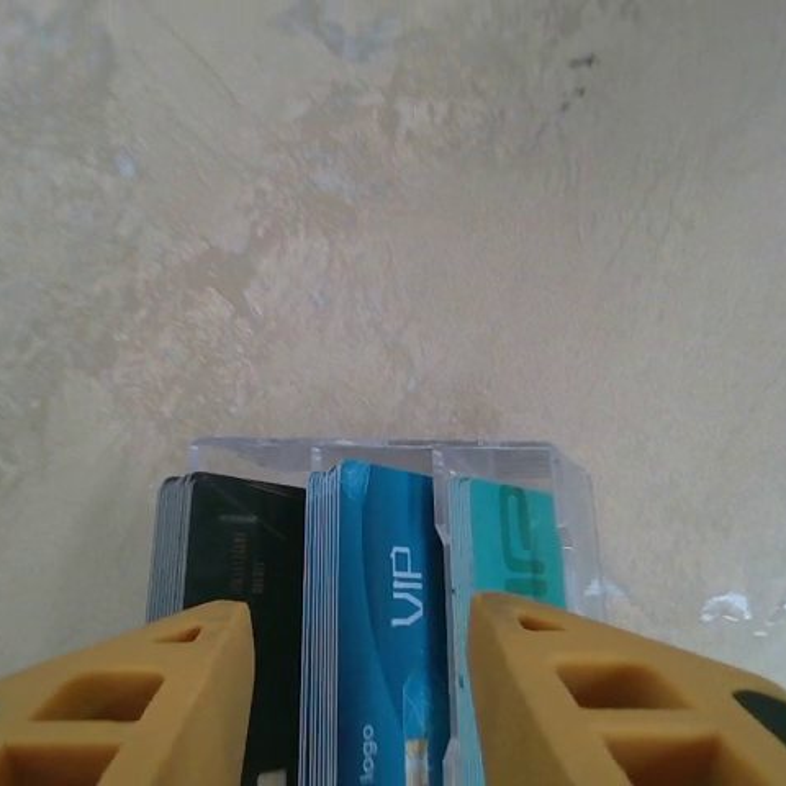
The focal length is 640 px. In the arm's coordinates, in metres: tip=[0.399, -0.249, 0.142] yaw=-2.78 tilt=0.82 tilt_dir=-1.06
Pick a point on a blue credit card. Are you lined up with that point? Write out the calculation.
Blue credit card: pixel (393, 704)
Spot straight below the gripper: (400, 623)
Offset right in the image ≈ -0.003 m
Offset up in the image ≈ -0.019 m
Image right, in the arm's axes = (cos(yaw), sin(yaw)) = (cos(-2.78), sin(-2.78)) = (-0.935, -0.354)
Image up, in the arm's axes = (-sin(yaw), cos(yaw)) = (0.354, -0.935)
Move = offset right × image right + offset up × image up = -0.003 × (-0.935, -0.354) + (-0.019) × (0.354, -0.935) = (-0.004, 0.019) m
Target = tip + move = (0.399, -0.249) + (-0.004, 0.019) = (0.395, -0.230) m
Distance to move = √((-0.004)² + 0.019²) = 0.019 m
Lined up (within 0.02 m)? 0.019 < 0.02, so yes
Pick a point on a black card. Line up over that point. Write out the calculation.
Black card: pixel (244, 555)
Spot straight below the gripper: (400, 623)
Offset right in the image ≈ -0.039 m
Offset up in the image ≈ 0.017 m
Image right, in the arm's axes = (cos(yaw), sin(yaw)) = (cos(-2.78), sin(-2.78)) = (-0.935, -0.354)
Image up, in the arm's axes = (-sin(yaw), cos(yaw)) = (0.354, -0.935)
Move = offset right × image right + offset up × image up = -0.039 × (-0.935, -0.354) + 0.017 × (0.354, -0.935) = (0.042, -0.002) m
Target = tip + move = (0.399, -0.249) + (0.042, -0.002) = (0.441, -0.251) m
Distance to move = √(0.042² + (-0.002)²) = 0.042 m
Already lined up (within 0.02 m)? 0.042 ≥ 0.02, so no
